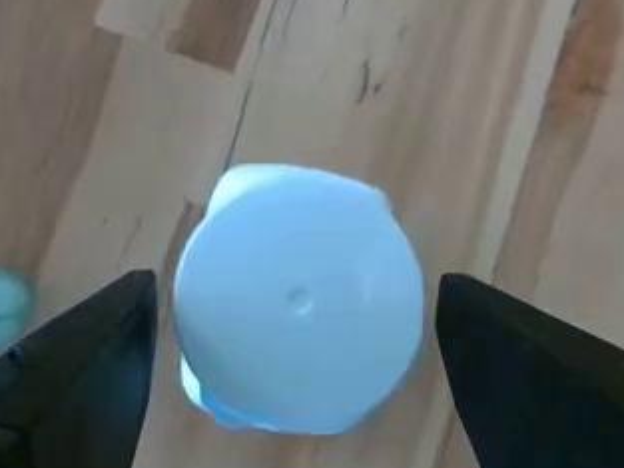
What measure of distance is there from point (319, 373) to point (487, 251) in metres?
0.106

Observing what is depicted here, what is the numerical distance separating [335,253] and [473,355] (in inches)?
0.97

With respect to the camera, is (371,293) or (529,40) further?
(529,40)

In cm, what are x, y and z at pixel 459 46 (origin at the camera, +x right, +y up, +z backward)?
(4.3, 5.5, -19.1)

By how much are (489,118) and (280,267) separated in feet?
0.384

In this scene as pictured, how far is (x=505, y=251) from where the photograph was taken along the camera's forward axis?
188 millimetres

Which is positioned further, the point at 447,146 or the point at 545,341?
the point at 447,146

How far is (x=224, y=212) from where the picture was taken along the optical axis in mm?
94

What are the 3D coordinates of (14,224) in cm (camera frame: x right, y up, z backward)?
(-8.4, 0.3, -17.6)

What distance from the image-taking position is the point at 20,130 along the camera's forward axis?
0.178 meters

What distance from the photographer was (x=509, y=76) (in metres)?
0.191

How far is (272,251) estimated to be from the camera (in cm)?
9.4

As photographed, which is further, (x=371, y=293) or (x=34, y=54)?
(x=34, y=54)

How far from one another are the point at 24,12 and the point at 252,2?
0.221ft

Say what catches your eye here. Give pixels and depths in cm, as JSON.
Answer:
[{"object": "white-capped bottle", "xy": [296, 303], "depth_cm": 9.4}]

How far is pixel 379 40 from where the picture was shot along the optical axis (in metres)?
0.189

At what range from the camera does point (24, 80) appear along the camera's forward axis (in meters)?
0.179

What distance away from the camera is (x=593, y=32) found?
194 mm
